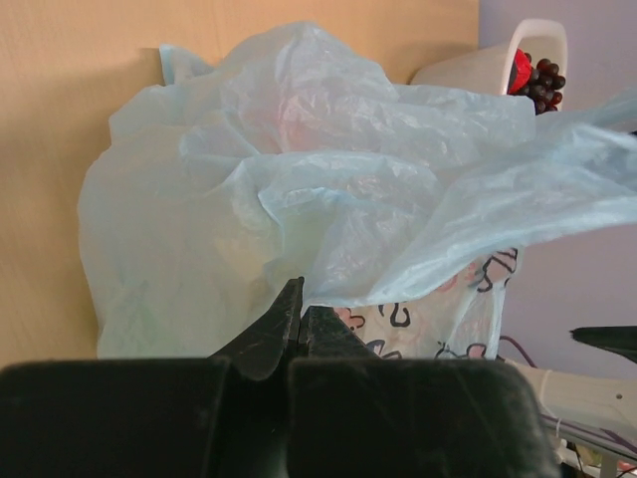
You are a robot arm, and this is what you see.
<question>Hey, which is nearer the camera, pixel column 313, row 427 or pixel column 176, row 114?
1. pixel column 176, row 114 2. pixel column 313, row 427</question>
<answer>2</answer>
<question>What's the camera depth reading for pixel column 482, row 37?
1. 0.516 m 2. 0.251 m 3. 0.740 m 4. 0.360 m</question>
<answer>3</answer>
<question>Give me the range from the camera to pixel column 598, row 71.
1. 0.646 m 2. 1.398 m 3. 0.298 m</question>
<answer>1</answer>
